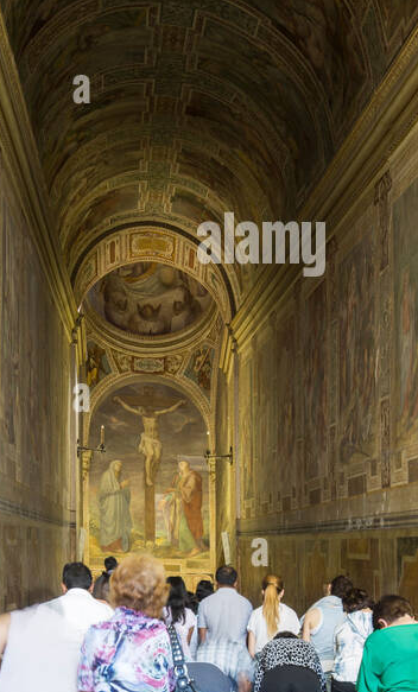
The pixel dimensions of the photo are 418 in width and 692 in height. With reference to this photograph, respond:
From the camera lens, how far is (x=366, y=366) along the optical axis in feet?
57.8

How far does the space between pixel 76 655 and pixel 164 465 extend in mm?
36520

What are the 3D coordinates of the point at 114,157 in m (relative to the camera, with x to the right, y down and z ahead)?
(-1.89, -3.79, 28.39)

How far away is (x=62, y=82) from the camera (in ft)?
73.3

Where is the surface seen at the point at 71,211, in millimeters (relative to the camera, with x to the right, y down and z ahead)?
(-2800, -2749, 29049)

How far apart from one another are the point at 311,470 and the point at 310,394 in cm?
121

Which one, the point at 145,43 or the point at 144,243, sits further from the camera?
the point at 144,243

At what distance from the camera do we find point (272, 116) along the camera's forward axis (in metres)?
22.9

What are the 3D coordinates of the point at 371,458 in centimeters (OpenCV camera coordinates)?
(195, 135, 1704)

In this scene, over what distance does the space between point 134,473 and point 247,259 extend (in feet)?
49.1

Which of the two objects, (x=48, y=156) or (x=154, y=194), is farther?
(x=154, y=194)

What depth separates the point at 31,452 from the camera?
21158 mm

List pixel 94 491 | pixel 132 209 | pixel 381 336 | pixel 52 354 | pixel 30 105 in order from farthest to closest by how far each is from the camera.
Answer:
pixel 94 491, pixel 132 209, pixel 52 354, pixel 30 105, pixel 381 336

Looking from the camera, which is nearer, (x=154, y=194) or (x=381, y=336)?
(x=381, y=336)

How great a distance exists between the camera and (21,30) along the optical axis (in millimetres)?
18089

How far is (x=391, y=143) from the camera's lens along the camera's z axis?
16.0 metres

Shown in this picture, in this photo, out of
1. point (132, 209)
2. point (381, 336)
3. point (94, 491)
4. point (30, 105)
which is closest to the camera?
point (381, 336)

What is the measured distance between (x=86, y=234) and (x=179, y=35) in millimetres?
10645

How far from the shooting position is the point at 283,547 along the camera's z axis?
2472cm

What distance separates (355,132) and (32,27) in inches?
182

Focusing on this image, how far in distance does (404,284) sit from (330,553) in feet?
18.2

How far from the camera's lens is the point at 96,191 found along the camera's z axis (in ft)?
98.8

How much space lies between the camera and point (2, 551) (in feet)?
52.0
